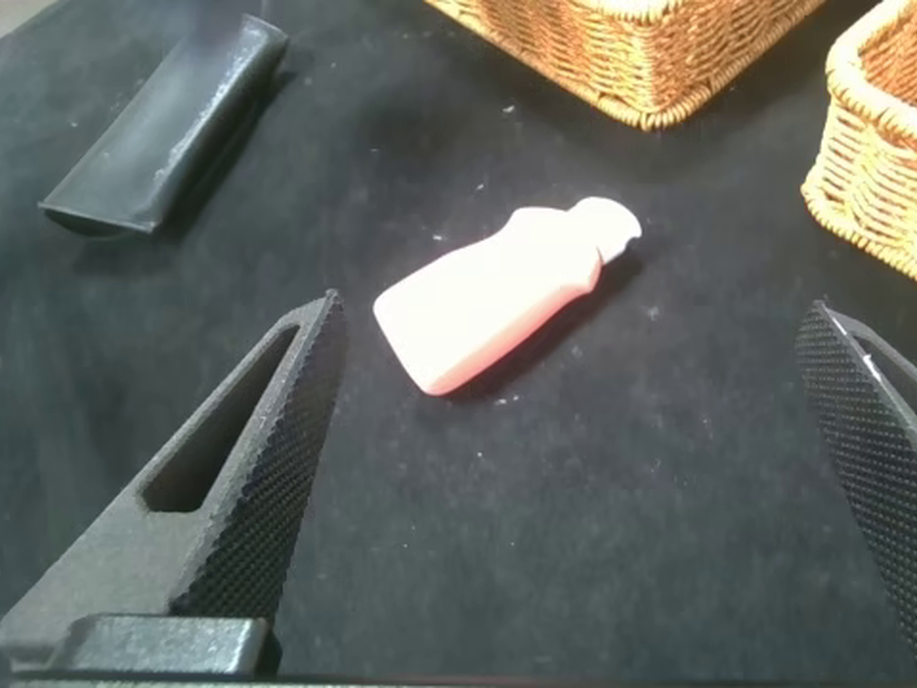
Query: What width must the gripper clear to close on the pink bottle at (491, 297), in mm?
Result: It measures about 46 mm.
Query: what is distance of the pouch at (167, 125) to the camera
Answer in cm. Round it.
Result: Close to 36 cm.
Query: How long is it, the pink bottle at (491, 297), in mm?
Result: About 117 mm, I think.
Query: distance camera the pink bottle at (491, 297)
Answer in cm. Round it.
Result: 26 cm, roughly.
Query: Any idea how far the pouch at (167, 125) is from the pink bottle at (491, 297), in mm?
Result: Best guess: 252 mm.
